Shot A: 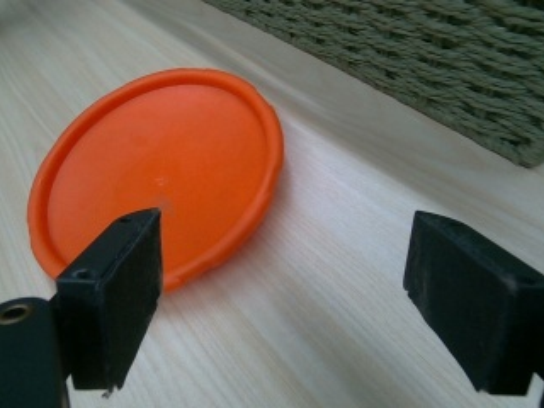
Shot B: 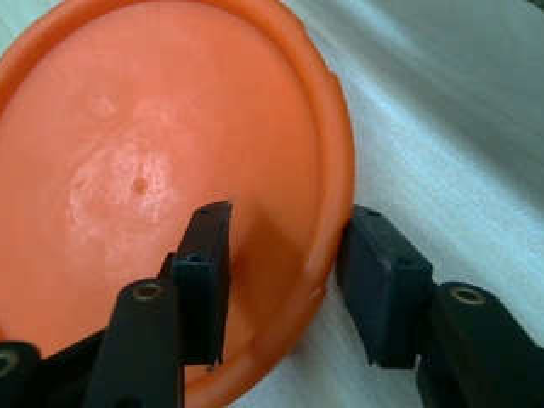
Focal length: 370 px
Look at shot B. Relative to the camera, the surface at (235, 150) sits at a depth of 4.0 inches.
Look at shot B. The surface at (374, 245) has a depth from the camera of 2.9 inches.
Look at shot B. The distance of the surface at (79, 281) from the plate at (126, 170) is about 1.4 inches.
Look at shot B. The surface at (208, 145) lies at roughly 4.2 inches from the camera.
